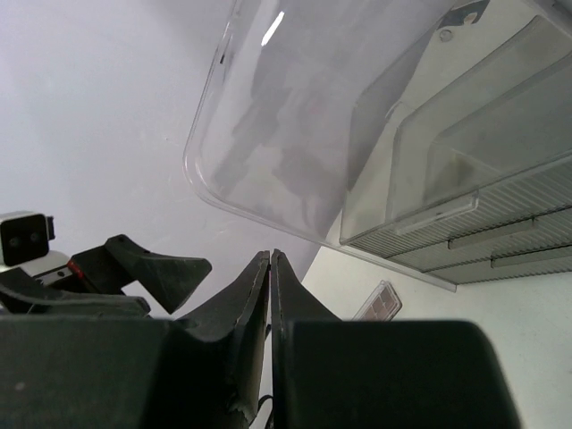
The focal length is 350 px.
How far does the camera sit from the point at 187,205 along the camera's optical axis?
69.6 cm

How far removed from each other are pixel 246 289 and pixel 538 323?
12.30 inches

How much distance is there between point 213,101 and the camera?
318 millimetres

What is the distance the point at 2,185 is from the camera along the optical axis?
2.030ft

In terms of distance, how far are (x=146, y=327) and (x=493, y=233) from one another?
268 mm

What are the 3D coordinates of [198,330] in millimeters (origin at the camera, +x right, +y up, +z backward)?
(-17, -22, -68)

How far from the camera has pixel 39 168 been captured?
0.621m

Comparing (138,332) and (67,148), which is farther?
(67,148)

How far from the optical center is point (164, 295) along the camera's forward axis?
340 mm

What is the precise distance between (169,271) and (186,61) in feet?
1.390

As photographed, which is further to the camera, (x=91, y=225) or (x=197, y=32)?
(x=91, y=225)

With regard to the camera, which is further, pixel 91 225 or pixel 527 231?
pixel 91 225

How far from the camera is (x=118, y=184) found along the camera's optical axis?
657mm

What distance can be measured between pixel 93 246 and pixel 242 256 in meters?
0.298

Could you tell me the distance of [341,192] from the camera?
367mm

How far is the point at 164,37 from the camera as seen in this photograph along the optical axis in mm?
580

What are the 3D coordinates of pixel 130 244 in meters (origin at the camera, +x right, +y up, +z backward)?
(-0.159, -0.025, -0.357)

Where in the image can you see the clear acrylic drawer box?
(357, 108)
